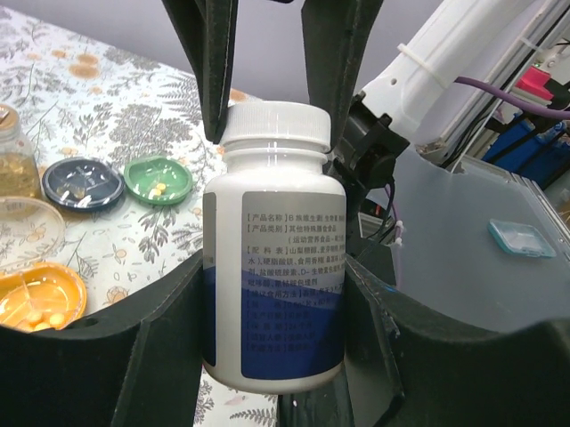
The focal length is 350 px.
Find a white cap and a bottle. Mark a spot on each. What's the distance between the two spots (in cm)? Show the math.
White cap: pixel (260, 119), depth ≈ 10.9 cm
Bottle: pixel (276, 222), depth ≈ 10.2 cm
Offset across the image ≈ 3.3 cm
Depth offset = 10.9 - 10.2 = 0.7 cm
Distance = √(offset across the image² + depth offset²) = √(3.3² + 0.7²) = 3.4 cm
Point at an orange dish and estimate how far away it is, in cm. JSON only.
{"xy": [42, 297], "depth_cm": 27.4}
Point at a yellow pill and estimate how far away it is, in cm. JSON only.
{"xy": [56, 319], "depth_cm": 26.5}
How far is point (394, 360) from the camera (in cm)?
7.0
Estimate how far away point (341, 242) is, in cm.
11.5
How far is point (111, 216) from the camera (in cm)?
35.8
